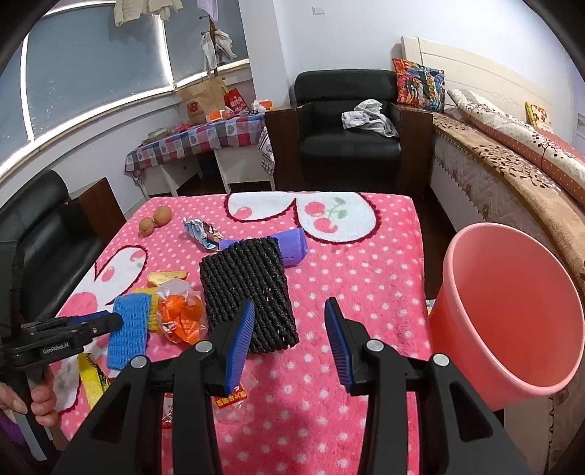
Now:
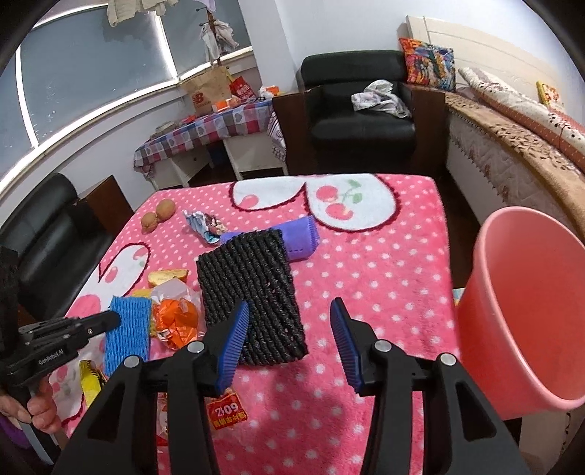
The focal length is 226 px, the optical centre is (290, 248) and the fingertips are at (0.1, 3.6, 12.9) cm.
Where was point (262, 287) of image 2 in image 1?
[260, 285]
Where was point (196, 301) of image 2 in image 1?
[199, 298]
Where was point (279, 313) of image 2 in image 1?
[275, 307]
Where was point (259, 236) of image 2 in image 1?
[258, 243]
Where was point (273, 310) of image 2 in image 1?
[270, 304]
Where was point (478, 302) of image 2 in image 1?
[445, 302]
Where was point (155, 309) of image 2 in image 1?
[160, 304]
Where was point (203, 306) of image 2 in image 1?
[205, 303]
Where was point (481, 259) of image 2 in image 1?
[449, 267]
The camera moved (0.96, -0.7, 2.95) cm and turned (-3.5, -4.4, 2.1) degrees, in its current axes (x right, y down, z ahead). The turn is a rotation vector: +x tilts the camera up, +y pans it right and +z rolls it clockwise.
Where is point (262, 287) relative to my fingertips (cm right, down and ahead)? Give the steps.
In image 1: (260, 285)
Lens distortion: small
With the camera's turn undone = (260, 285) rotated by (3.5, 4.4, -2.1) degrees = (279, 271)
Shift in x = 279 - 262 = 17 px
Pixels from centre = 279 - 290 = -11 px
Depth = (focal length * move right - pixels from centre * move ahead) / shift = (226 * 0.96 - (-11) * 2.95) / 17 = (216.96 - (-32.45)) / 17 = 249.41 / 17 = 14.7 cm
Right of the camera = (x - centre x) * depth / focal length = (262 - 290) * 14.7 / 226 = -1.8 cm
Down from the camera = (y - centre y) * depth / focal length = (287 - 248) * 14.7 / 226 = 2.5 cm
From the fingertips = (right, down, depth) - fingertips = (-1.8, 2.5, 14.7) - (0.1, 3.6, 12.9) = (-1.9, -1.1, 1.8) cm
Between the fingers? no
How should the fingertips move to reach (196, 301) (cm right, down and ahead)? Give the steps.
In image 1: (199, 298)
Lens distortion: small
With the camera's turn undone = (199, 298) rotated by (3.5, 4.4, -2.1) degrees = (221, 285)
Shift in x = 221 - 196 = 25 px
Pixels from centre = 221 - 290 = -69 px
Depth = (focal length * move right - pixels from centre * move ahead) / shift = (226 * 0.96 - (-69) * 2.95) / 25 = (216.96 - (-203.55)) / 25 = 420.51 / 25 = 16.8 cm
Right of the camera ~ -7.7 cm
Down from the camera ~ 4.4 cm
From the fingertips = (right, down, depth) - fingertips = (-7.7, 4.4, 16.8) - (0.1, 3.6, 12.9) = (-7.8, 0.8, 3.9) cm
Between the fingers? no
